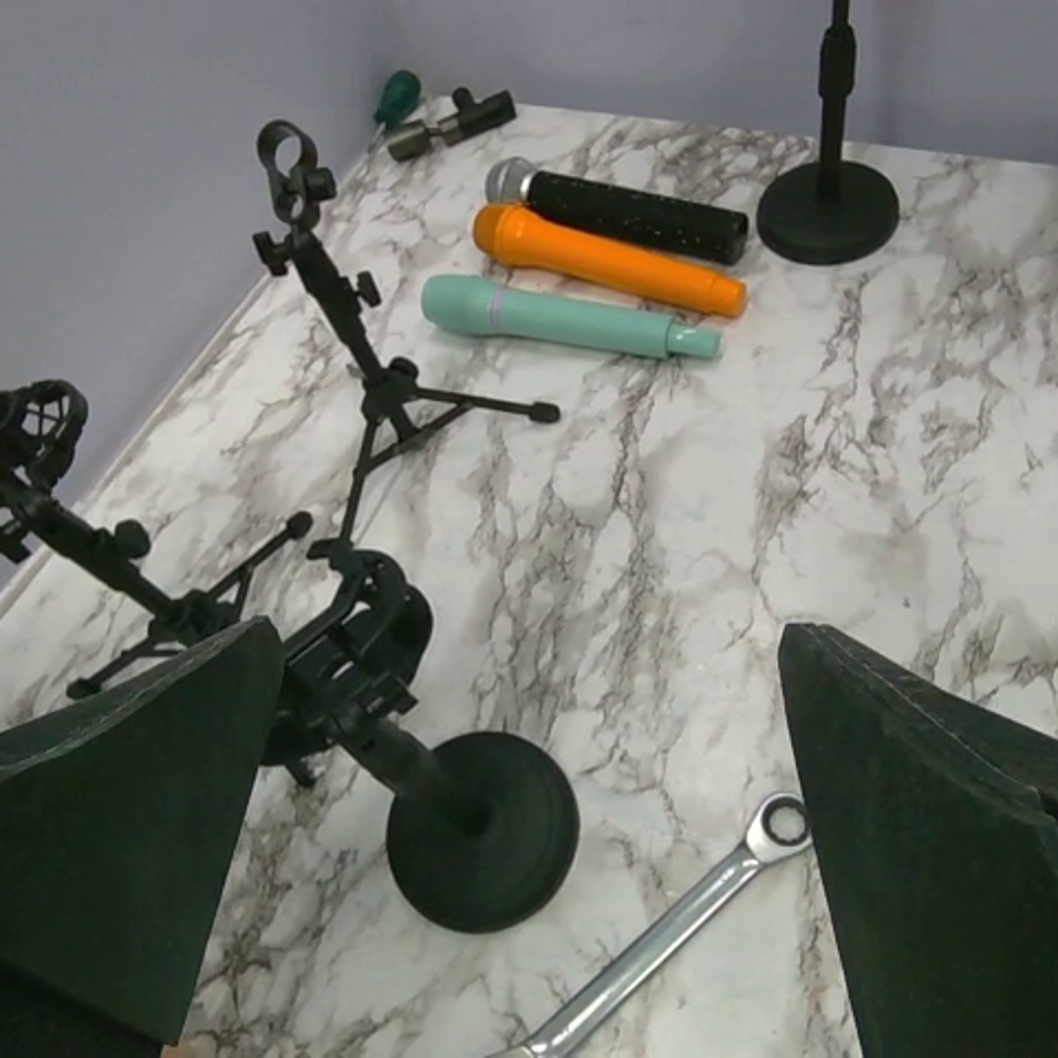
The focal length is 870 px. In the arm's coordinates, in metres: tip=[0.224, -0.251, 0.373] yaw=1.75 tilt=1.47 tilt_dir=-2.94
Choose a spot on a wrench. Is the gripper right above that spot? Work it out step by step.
Wrench: pixel (765, 847)
Where the gripper would land: (693, 959)
Offset right in the image ≈ 0.043 m
Offset up in the image ≈ 0.051 m
Image right, in the arm's axes = (cos(yaw), sin(yaw)) = (cos(1.75), sin(1.75)) = (-0.178, 0.984)
Image up, in the arm's axes = (-sin(yaw), cos(yaw)) = (-0.984, -0.178)
Move = offset right · image right + offset up · image up = 0.043 · (-0.178, 0.984) + 0.051 · (-0.984, -0.178) = (-0.058, 0.033) m
Goal = tip + move = (0.224, -0.251) + (-0.058, 0.033) = (0.166, -0.218) m
Distance to move = √((-0.058)² + 0.033²) = 0.067 m
Lined up (within 0.02 m)? 0.067 ≥ 0.02, so no
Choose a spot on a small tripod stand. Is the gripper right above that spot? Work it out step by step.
Small tripod stand: pixel (298, 188)
Where the gripper would land: (693, 959)
Offset right in the image ≈ -0.174 m
Offset up in the image ≈ 0.365 m
Image right, in the arm's axes = (cos(yaw), sin(yaw)) = (cos(1.75), sin(1.75)) = (-0.178, 0.984)
Image up, in the arm's axes = (-sin(yaw), cos(yaw)) = (-0.984, -0.178)
Move = offset right · image right + offset up · image up = -0.174 · (-0.178, 0.984) + 0.365 · (-0.984, -0.178) = (-0.328, -0.236) m
Goal = tip + move = (0.224, -0.251) + (-0.328, -0.236) = (-0.104, -0.487) m
Distance to move = √((-0.328)² + (-0.236)²) = 0.404 m
Lined up (within 0.02 m)? 0.404 ≥ 0.02, so no
